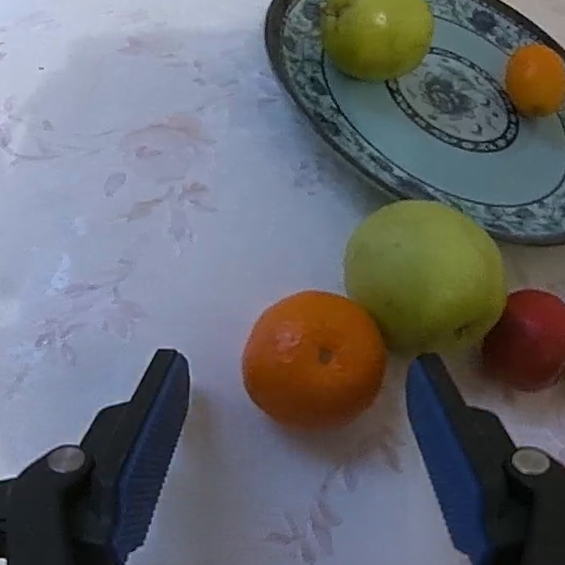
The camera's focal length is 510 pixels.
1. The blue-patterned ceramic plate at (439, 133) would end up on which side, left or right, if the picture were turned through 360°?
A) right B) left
A
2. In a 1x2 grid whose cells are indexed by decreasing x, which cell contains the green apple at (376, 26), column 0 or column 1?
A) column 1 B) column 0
B
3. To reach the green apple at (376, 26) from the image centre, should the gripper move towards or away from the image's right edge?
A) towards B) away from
A
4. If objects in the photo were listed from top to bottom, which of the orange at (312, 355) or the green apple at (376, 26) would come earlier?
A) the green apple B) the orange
A
